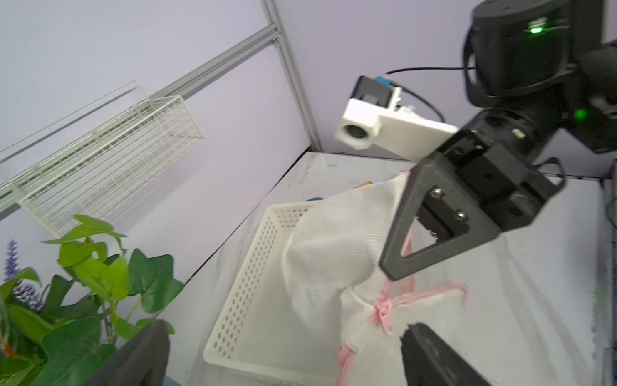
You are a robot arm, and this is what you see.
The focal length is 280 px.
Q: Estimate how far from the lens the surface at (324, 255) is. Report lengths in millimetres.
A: 256 millimetres
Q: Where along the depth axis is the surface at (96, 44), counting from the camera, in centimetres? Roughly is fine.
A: 47 centimetres
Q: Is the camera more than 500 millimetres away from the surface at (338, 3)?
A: Yes
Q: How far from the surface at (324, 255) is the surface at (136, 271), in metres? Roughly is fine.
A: 0.19 metres
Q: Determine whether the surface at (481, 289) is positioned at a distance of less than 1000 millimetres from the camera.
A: Yes
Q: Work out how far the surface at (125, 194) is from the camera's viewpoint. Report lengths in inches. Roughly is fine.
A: 22 inches
